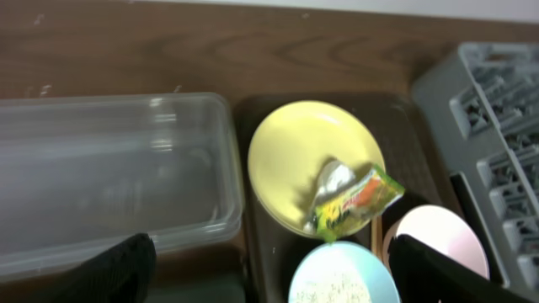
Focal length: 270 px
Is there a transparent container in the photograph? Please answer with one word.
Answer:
Yes
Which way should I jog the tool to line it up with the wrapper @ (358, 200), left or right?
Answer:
right
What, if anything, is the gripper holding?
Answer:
Nothing visible.
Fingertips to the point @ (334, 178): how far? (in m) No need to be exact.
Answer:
0.25
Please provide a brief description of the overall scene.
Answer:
A clear plastic container stands on the left of a dark wooden surface, and a grey rack or crate with slotted openings stands on the right. Between them, a dark tray holds a yellow plate with a colourful crumpled wrapper on it, along with a pale blue round dish and a pink one. Two dark gripper fingers are visible at the bottom of the view.
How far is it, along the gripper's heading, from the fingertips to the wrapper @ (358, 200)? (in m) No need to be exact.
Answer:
0.20
